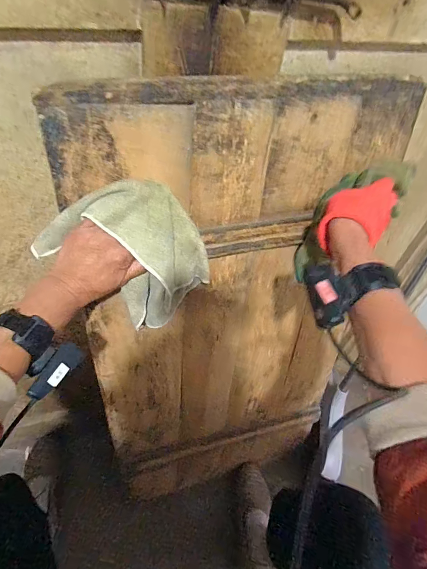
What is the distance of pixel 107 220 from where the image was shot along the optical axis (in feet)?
1.272

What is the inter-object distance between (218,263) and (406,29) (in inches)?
14.88

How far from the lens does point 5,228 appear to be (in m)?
0.467

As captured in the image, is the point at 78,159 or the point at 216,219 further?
the point at 216,219

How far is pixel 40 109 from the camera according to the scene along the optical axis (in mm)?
335

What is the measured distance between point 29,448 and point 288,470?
2.409 ft

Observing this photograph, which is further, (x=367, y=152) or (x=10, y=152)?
(x=367, y=152)

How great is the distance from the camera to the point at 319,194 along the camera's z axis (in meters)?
0.518

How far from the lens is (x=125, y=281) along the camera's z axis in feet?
1.374

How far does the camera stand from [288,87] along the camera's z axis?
41.7 cm

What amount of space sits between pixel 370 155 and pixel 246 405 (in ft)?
1.836

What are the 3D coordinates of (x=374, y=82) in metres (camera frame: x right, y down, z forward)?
(0.209, -0.265, 0.454)

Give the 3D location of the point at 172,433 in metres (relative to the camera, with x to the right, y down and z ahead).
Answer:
(-0.095, 0.335, 0.745)

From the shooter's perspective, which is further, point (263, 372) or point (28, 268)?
point (263, 372)

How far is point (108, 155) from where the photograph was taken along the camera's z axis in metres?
0.383

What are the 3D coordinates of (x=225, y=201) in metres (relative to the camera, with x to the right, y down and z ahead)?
(0.015, -0.116, 0.469)

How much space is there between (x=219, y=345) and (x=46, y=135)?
0.441 metres

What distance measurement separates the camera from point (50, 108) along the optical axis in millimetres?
338

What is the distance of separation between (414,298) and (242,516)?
2.404 ft

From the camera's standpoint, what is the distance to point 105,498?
0.803 metres

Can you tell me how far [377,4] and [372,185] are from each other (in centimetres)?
20.4

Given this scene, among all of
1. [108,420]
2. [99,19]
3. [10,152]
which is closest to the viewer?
[99,19]

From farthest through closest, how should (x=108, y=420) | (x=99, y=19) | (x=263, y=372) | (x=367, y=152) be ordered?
(x=263, y=372)
(x=108, y=420)
(x=367, y=152)
(x=99, y=19)
